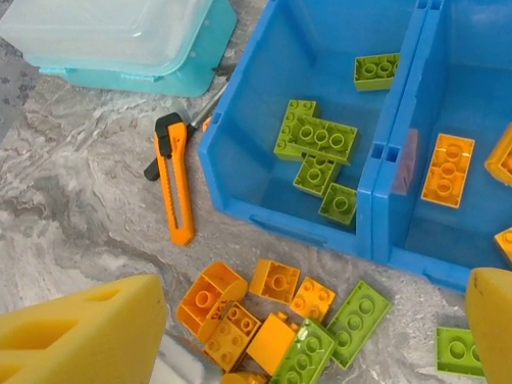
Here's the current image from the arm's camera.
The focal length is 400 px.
Is the bin at pixel (387, 165) farther from the right or left edge of the photo?
(a) right
(b) left
(b)
Moving the bin at pixel (387, 165) which way, right or left, would make it less off-centre in the picture?
(a) right
(b) left
(b)
